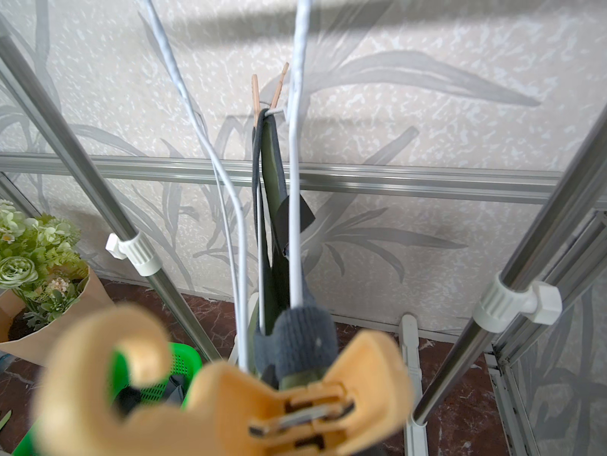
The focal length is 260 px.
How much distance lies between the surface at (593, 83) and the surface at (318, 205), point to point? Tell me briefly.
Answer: Roughly 0.367 meters in a straight line.
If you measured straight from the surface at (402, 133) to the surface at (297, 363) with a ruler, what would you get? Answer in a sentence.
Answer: I'd say 0.356 meters.
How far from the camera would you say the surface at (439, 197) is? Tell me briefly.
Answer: Roughly 0.363 meters.
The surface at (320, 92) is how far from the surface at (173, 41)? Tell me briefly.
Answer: Around 0.215 meters.
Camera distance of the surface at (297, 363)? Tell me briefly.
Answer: 0.080 meters or so.
